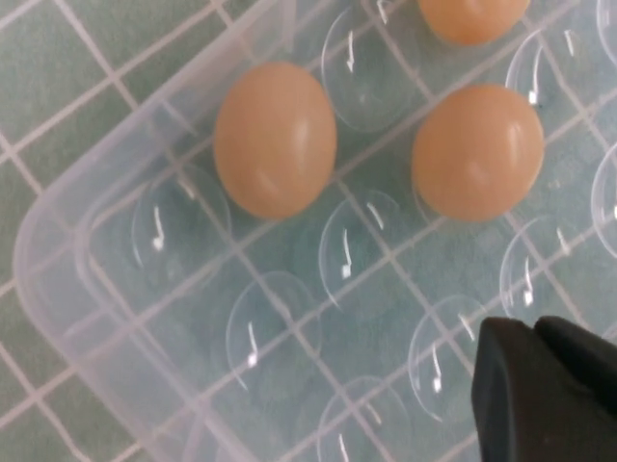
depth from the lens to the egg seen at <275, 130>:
18.4cm
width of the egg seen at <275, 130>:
4.0cm
